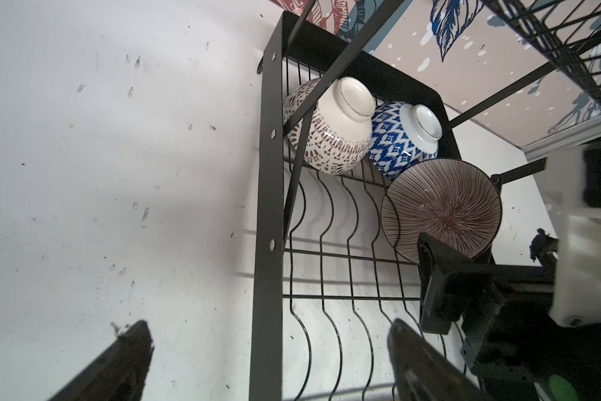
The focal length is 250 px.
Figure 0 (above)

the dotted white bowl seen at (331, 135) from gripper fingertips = 7.8 inches
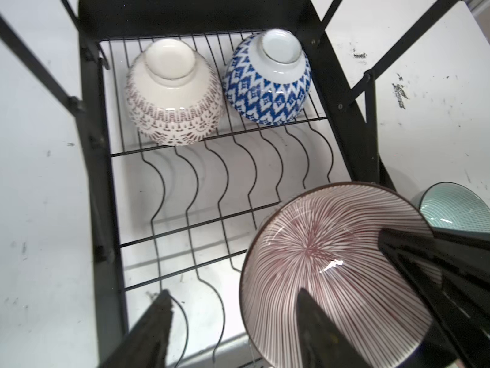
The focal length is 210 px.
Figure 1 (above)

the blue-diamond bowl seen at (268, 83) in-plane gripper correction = right 1.6 inches, then up 2.9 inches
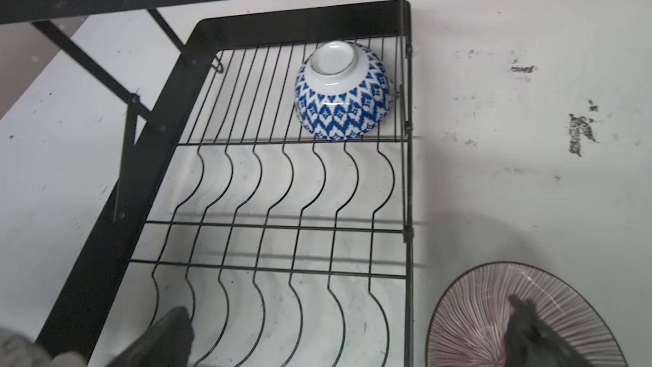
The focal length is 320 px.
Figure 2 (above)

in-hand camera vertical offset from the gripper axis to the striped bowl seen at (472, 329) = down 5.0 inches
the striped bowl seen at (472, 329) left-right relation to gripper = right
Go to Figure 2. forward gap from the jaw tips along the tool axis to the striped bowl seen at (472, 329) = 3.3 inches
